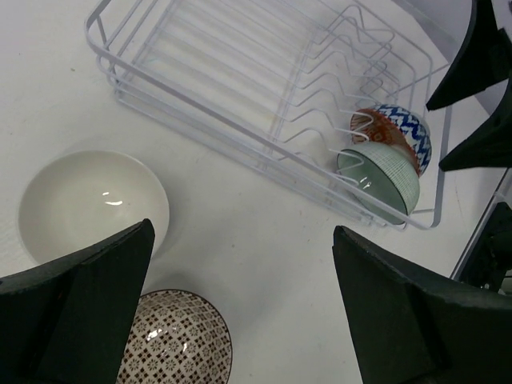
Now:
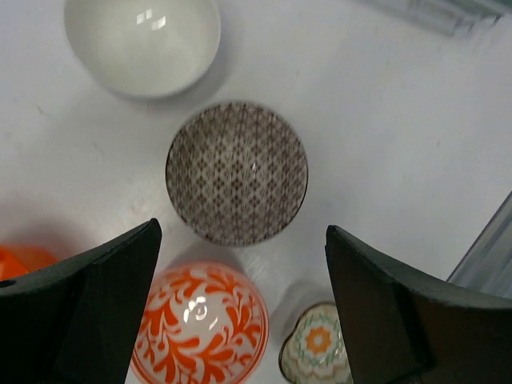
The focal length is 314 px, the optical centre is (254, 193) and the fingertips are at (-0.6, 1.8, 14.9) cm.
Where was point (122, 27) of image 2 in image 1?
[76, 207]
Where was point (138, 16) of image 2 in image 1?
[95, 198]
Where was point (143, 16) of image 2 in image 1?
[100, 198]
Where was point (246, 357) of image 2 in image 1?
out of view
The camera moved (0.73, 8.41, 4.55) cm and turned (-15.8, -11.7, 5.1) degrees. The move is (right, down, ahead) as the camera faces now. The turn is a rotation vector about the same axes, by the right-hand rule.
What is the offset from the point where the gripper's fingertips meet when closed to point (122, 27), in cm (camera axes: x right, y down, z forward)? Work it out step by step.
Same point in image 1: (76, 207)
Lens distortion: small
Corrected for the turn = (76, 207) rotated by (15.8, 11.7, -5.1) degrees = (149, 134)
Parallax in y = 134 - 27 = 107 px
Pixels from centre = 134 - 193 = -59 px
Depth = (focal length · move down - pixels from centre · move ahead) / parallax = (314 · 8.41 - (-59) · 4.55) / 107 = (2640.74 - (-268.45)) / 107 = 2909.19 / 107 = 27.2 cm
Right of the camera ≈ -11.7 cm
Down from the camera ≈ -14.6 cm
Offset = (right, down, depth) - fingertips = (-11.7, -14.6, 27.2) - (-0.6, 1.8, 14.9) = (-11.1, -16.4, 12.3) cm
Between the fingers? no
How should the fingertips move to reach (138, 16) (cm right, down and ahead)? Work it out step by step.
Same point in image 1: (95, 198)
Lens distortion: small
Corrected for the turn = (95, 198) rotated by (15.8, 11.7, -5.1) degrees = (163, 123)
Parallax in y = 123 - 16 = 107 px
Pixels from centre = 123 - 193 = -70 px
Depth = (focal length · move down - pixels from centre · move ahead) / parallax = (314 · 8.41 - (-70) · 4.55) / 107 = (2640.74 - (-318.5)) / 107 = 2959.24 / 107 = 27.7 cm
Right of the camera ≈ -10.4 cm
Down from the camera ≈ -15.9 cm
Offset = (right, down, depth) - fingertips = (-10.4, -15.9, 27.7) - (-0.6, 1.8, 14.9) = (-9.8, -17.7, 12.8) cm
Between the fingers? no
